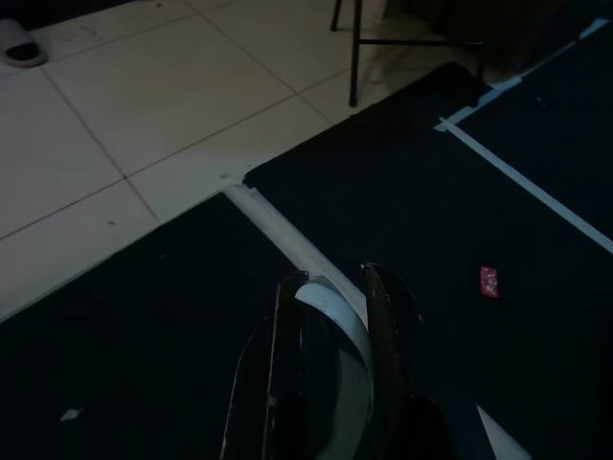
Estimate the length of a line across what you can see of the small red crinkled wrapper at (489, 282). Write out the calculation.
Real span: about 6.8 cm
Endpoints: (489, 266), (489, 296)
Span in pixels = 296 - 266 = 30 px
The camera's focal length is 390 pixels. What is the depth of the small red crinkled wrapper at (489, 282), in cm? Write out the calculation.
Distance = focal length * real span / span in pixels = 390 * 6.8 / 30 = 88.4 cm
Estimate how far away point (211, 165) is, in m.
0.972
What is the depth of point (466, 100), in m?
1.173
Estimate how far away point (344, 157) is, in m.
0.999
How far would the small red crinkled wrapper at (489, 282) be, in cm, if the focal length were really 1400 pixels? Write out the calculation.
Distance = focal length * real span / span in pixels = 1400 * 6.8 / 30 = 317.3 cm
